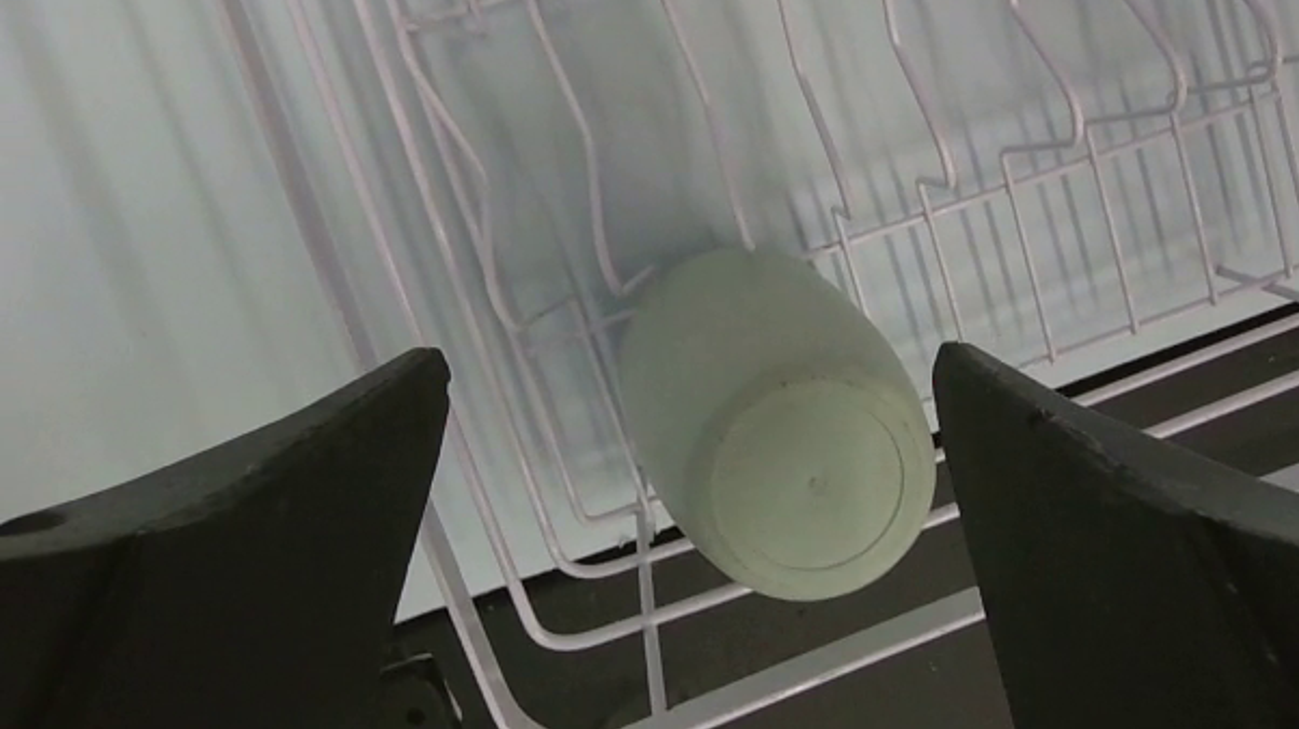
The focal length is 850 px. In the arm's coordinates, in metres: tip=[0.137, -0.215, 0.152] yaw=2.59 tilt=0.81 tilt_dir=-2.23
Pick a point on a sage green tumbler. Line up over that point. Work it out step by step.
Sage green tumbler: at (777, 456)
Where the gripper would land: (658, 311)
Offset right in the image ≈ 0.019 m
Offset up in the image ≈ -0.020 m
Image right, in the arm's axes = (cos(yaw), sin(yaw)) = (cos(2.59), sin(2.59)) = (-0.852, 0.524)
Image up, in the arm's axes = (-sin(yaw), cos(yaw)) = (-0.524, -0.852)
Move = offset right × image right + offset up × image up = 0.019 × (-0.852, 0.524) + (-0.020) × (-0.524, -0.852) = (-0.006, 0.027) m
Goal = tip + move = (0.137, -0.215) + (-0.006, 0.027) = (0.131, -0.188) m
Length of the move = √((-0.006)² + 0.027²) = 0.028 m
Lined up to begin with (within 0.02 m)? 0.028 ≥ 0.02, so no
